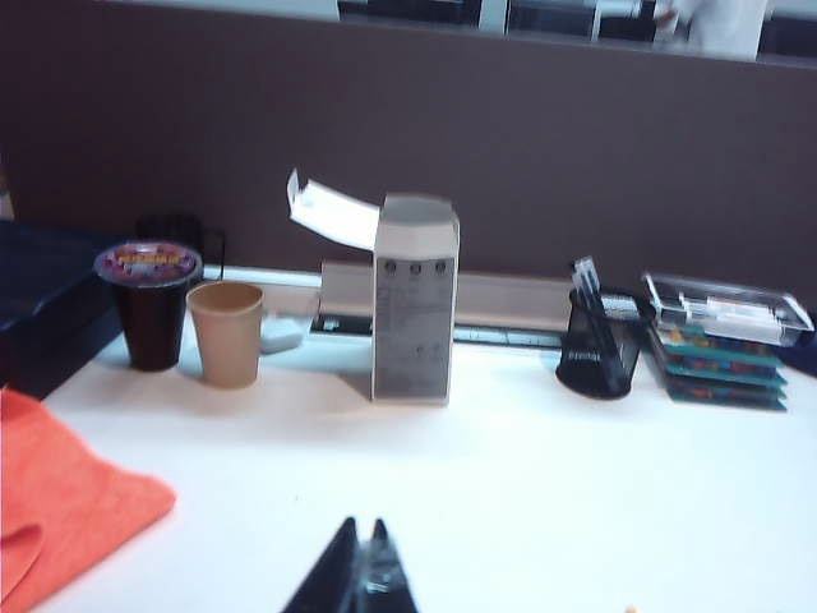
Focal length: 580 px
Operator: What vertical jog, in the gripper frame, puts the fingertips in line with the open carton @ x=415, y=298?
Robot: 17 cm down.
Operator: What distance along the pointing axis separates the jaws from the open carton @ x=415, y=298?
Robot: 41 cm.
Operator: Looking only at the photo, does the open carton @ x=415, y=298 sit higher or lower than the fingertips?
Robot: Higher.
